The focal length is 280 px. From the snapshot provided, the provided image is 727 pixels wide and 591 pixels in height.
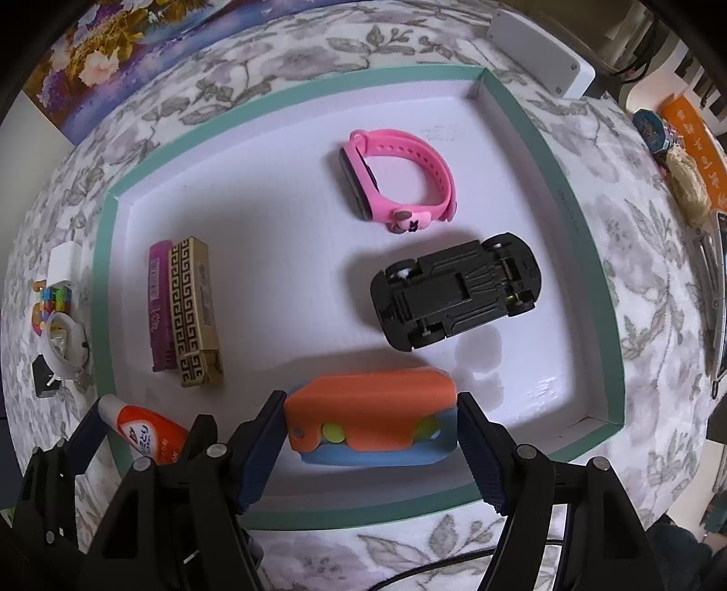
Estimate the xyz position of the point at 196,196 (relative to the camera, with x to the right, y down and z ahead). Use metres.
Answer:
(-0.114, -0.082, 0.146)

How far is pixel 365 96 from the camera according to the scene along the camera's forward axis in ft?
0.447

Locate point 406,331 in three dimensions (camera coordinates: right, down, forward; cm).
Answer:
(1.5, 0.4, 10.5)

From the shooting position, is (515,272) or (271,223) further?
(271,223)

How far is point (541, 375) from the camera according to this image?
0.122 meters

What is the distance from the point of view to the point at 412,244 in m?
0.133

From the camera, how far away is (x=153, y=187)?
0.486 feet

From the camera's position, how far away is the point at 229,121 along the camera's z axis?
12.7cm

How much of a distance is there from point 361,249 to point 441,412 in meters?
0.084

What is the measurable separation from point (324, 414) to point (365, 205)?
0.301ft

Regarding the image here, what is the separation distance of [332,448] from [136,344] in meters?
0.152

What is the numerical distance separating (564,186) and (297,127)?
16.2 centimetres

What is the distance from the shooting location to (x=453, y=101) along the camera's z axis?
0.141 m

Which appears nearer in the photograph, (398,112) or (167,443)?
(167,443)

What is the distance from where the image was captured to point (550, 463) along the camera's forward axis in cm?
6.2

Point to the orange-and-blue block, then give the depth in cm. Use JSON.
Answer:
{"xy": [370, 409], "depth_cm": 9.8}

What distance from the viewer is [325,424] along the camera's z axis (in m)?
0.099
